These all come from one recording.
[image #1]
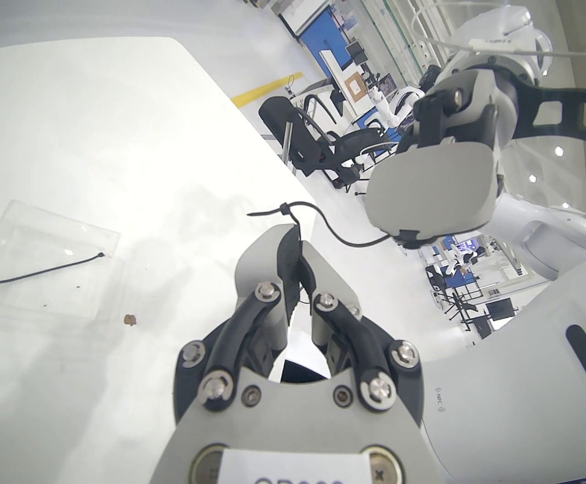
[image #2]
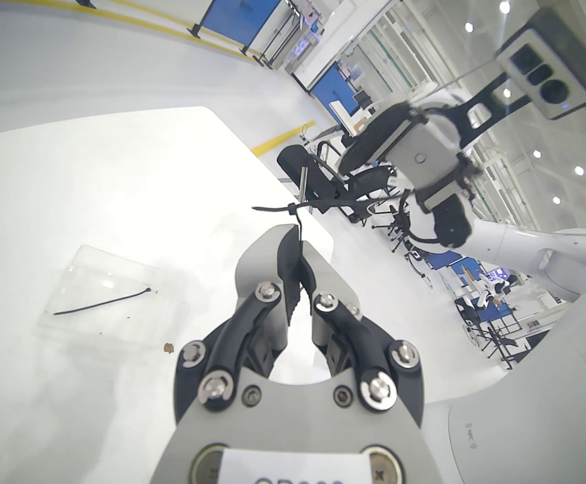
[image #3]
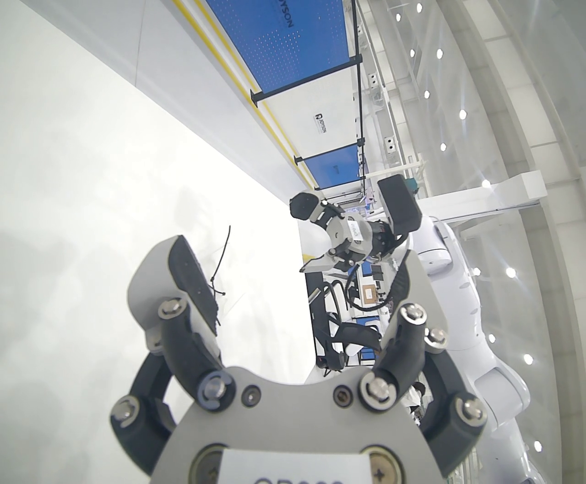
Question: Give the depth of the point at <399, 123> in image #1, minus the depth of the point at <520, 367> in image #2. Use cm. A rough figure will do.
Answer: 182 cm

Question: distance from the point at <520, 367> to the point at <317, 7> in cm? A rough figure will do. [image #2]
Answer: 596 cm

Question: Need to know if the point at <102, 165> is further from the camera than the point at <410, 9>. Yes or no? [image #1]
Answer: no

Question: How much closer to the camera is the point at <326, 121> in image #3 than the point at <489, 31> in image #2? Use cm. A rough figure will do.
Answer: 61 cm

